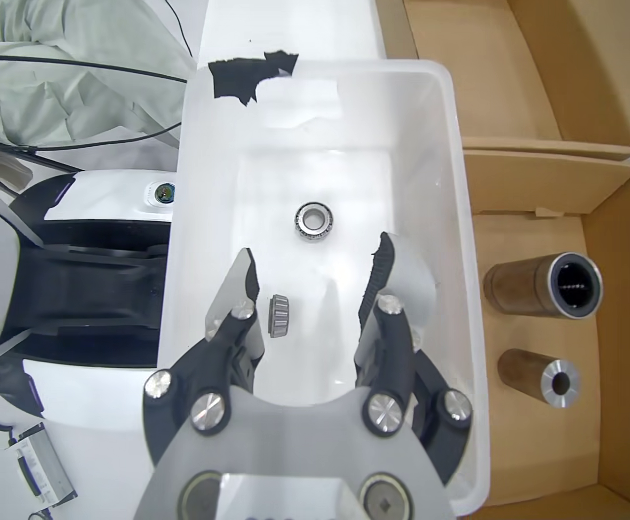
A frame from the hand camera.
Prompt: Find the depth of the bigger dark steel sleeve located at <520, 289>. (Unit: centimetres)
Response: It's 18.3 cm away.

Prompt: Can you tell whether the flat-lying bearing located at <315, 220> is broader than 2 cm? Yes or no?
Response: Yes.

Prompt: For the log: distance between the smaller dull cylinder located at <520, 370> and the bigger dark steel sleeve located at <520, 289>? (Unit: centimetres)
Response: The distance is about 7.1 cm.

Prompt: What's the distance from my viewpoint to the flat-lying bearing located at <315, 220>? (Unit: centimetres)
Response: Roughly 23.6 cm from the viewpoint.

